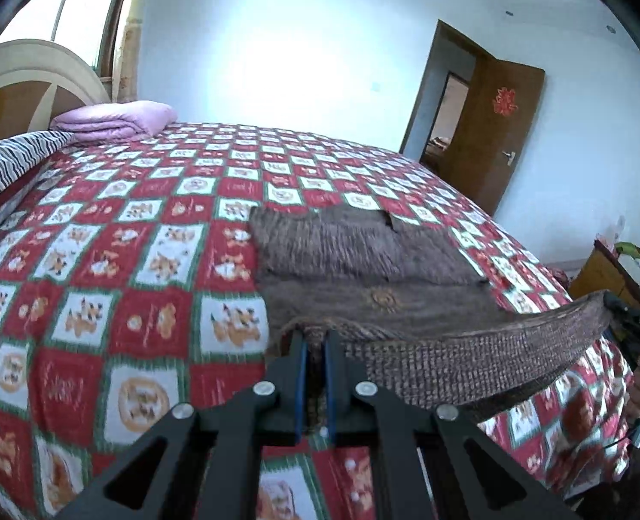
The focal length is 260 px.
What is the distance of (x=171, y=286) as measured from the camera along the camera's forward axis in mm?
273

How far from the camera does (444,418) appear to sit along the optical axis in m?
0.061

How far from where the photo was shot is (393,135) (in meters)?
2.319

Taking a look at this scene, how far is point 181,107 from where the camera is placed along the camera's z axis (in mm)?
1652

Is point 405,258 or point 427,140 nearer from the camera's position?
point 405,258

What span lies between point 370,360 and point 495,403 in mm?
99

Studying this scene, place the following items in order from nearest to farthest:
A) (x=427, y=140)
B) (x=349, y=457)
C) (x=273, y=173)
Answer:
(x=349, y=457) < (x=273, y=173) < (x=427, y=140)

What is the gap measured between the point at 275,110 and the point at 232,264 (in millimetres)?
2043

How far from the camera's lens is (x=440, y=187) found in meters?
0.998

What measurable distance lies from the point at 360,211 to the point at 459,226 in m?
0.340

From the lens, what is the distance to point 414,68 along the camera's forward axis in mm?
1912

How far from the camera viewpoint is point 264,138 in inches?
39.37

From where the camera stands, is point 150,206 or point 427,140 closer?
point 150,206

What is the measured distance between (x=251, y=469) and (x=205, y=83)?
2.320m

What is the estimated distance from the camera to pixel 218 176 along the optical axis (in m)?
0.548

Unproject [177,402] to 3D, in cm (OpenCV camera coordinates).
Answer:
(-12.1, 11.9, 17.4)

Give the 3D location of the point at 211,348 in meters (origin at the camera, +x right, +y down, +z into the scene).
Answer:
(-0.104, 0.085, 0.227)

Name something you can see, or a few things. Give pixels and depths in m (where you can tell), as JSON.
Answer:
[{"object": "small brown knitted garment", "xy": [365, 254], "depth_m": 0.425}, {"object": "open brown door", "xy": [494, 129], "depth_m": 2.035}, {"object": "headboard", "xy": [30, 86]}, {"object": "red patterned bedspread", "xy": [108, 237], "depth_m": 0.311}, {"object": "ribbed hem", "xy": [473, 348], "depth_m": 0.137}, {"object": "striped pillow", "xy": [17, 159]}]
